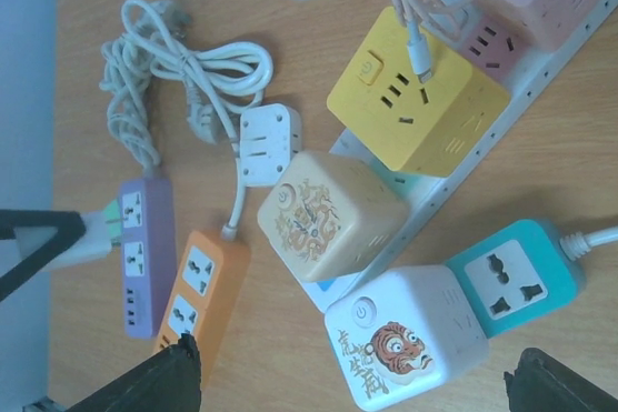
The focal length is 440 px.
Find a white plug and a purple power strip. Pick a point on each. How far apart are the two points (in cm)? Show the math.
White plug: at (270, 129), depth ≈ 35.0 cm
Purple power strip: at (149, 258), depth ≈ 42.2 cm
Gap across the image ≈ 17.2 cm
Depth gap = 42.2 - 35.0 = 7.2 cm
Straight-line distance = √(gap across the image² + depth gap²) = √(17.2² + 7.2²) = 18.6 cm
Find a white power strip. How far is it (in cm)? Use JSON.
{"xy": [426, 193], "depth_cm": 26.0}
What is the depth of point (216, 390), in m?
0.408
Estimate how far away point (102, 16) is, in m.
0.537
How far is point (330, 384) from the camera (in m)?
0.334
